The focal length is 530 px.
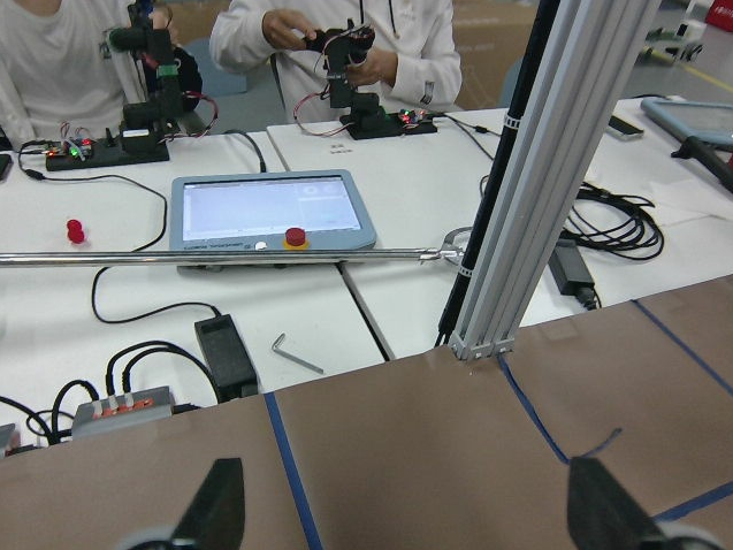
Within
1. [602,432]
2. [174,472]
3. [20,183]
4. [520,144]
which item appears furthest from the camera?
[20,183]

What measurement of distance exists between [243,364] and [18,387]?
235 mm

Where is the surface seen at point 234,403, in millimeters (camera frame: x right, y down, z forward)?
(-126, 122, 509)

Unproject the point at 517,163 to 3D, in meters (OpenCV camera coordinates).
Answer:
(0.119, -0.088, 0.420)

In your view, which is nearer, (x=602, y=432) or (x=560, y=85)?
(x=560, y=85)

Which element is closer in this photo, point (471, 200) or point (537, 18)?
point (537, 18)

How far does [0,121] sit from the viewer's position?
1085mm

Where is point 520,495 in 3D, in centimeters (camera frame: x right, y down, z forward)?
(13.8, 19.7, 47.5)

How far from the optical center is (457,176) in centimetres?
102.0

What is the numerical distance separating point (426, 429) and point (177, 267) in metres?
0.43

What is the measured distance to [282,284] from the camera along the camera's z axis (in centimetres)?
74.3

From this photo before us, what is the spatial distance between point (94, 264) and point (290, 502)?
0.38 m

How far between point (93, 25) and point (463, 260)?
1.02m

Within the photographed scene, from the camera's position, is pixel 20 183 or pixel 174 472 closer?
pixel 174 472

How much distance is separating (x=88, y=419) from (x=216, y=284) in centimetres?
26.0

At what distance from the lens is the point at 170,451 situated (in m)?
0.47

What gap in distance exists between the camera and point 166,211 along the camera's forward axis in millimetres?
829

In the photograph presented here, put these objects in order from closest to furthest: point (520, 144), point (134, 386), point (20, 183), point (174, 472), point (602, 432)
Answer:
point (520, 144) → point (174, 472) → point (602, 432) → point (134, 386) → point (20, 183)

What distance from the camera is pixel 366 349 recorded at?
2.201ft

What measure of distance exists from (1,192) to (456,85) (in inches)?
41.99

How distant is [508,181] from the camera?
435 mm

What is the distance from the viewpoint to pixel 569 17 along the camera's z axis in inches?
13.63

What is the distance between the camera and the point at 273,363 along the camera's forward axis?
2.099 feet
